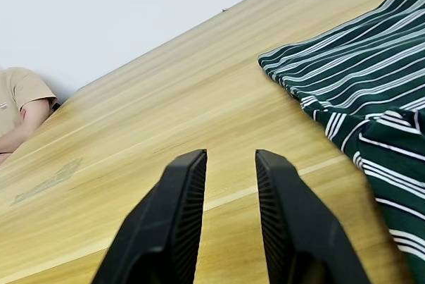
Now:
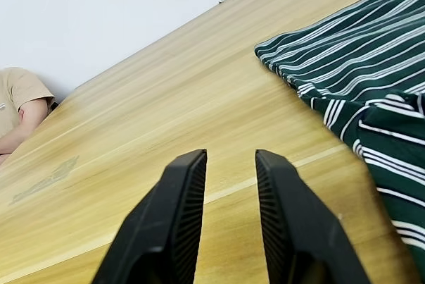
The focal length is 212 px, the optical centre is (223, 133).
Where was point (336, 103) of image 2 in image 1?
[338, 116]
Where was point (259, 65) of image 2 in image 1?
[262, 75]
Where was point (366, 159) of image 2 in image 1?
[365, 171]
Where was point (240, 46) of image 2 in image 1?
[244, 55]
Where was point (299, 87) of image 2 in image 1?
[302, 99]
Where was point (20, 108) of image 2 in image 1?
[22, 107]
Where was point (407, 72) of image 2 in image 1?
[405, 88]
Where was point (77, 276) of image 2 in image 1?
[83, 277]
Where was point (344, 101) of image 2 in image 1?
[345, 115]
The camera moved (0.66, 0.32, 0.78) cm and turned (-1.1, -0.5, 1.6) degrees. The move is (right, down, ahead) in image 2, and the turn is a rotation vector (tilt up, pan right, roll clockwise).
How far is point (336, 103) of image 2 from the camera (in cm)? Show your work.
In image 1: (338, 116)
Lens distortion: small
Corrected for the turn = (338, 116) rotated by (1.1, 0.5, -1.6) degrees = (340, 109)
Disparity in y = 109 - 103 = 6 px, too small to triangulate
Estimated depth ≈ 16.1 cm
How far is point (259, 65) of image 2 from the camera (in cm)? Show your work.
In image 1: (262, 75)
Lens distortion: small
Corrected for the turn = (262, 75) rotated by (1.1, 0.5, -1.6) degrees = (262, 69)
Disparity in y = 69 - 65 = 4 px, too small to triangulate
Estimated depth ≈ 29.3 cm
